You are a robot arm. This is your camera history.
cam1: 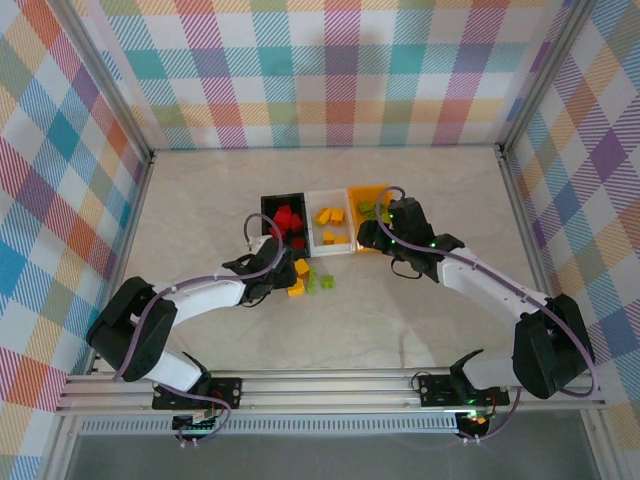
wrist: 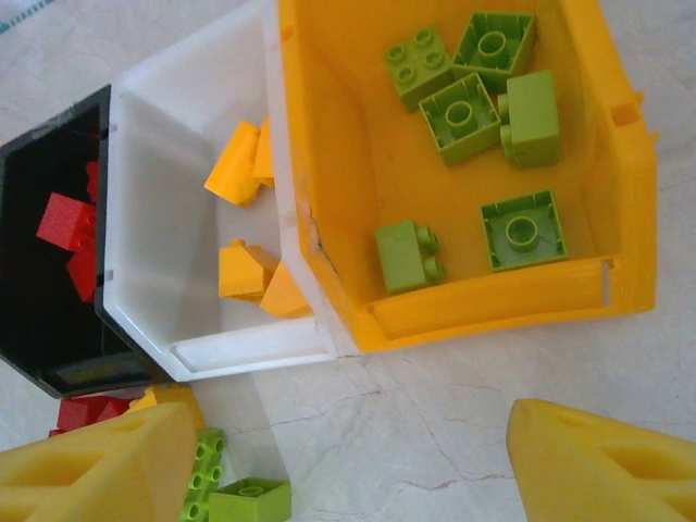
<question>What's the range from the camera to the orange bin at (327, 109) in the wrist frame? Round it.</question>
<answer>21 cm</answer>
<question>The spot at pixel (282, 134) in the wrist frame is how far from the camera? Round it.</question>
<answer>19 cm</answer>
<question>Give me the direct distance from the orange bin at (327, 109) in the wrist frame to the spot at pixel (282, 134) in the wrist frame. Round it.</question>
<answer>3 cm</answer>
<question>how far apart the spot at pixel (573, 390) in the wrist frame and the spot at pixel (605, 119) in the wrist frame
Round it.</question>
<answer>12 cm</answer>
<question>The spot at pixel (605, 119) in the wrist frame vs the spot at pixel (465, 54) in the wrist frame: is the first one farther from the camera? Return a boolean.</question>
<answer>false</answer>
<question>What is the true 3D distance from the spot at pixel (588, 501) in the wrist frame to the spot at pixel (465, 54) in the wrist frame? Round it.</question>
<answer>21 cm</answer>
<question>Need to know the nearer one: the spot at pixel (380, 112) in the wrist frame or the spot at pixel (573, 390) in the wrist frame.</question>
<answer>the spot at pixel (573, 390) in the wrist frame</answer>
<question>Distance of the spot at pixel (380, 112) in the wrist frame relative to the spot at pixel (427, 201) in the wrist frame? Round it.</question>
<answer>6 cm</answer>
